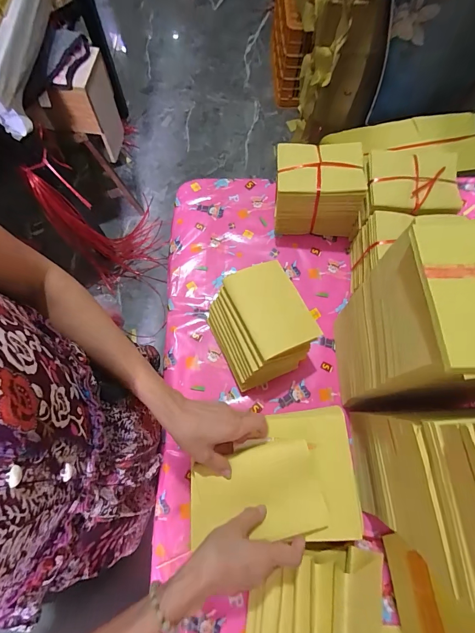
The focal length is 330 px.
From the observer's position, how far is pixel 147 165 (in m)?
1.690

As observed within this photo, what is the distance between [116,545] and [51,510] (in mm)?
295

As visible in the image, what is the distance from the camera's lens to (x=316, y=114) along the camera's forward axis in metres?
1.411

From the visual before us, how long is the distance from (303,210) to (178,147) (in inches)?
53.42

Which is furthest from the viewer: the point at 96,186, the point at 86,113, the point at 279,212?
the point at 96,186

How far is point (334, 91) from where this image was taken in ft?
4.067

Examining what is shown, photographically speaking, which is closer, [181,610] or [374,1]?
[181,610]

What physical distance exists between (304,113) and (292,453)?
1.531m

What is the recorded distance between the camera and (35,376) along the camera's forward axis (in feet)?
0.742

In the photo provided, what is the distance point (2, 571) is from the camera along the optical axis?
0.198m

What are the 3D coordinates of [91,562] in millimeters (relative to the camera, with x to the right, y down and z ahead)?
(-185, 313, 415)

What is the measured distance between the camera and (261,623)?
1.551 ft

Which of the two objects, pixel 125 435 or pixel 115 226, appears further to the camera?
pixel 115 226

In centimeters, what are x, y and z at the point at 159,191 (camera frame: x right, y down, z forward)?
(-39.0, -62.6, 162.9)

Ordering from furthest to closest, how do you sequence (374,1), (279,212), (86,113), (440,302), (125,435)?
(86,113), (374,1), (279,212), (125,435), (440,302)

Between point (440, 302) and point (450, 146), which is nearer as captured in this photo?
point (440, 302)

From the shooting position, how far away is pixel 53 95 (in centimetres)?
101.3

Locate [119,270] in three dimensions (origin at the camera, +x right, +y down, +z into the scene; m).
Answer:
(-0.531, -0.207, 1.471)

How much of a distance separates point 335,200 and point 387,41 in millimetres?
730

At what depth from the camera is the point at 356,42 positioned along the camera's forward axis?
1000 millimetres

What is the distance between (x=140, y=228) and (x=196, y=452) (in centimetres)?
135.2

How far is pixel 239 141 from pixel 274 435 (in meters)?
1.599

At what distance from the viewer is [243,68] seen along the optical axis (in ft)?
6.119
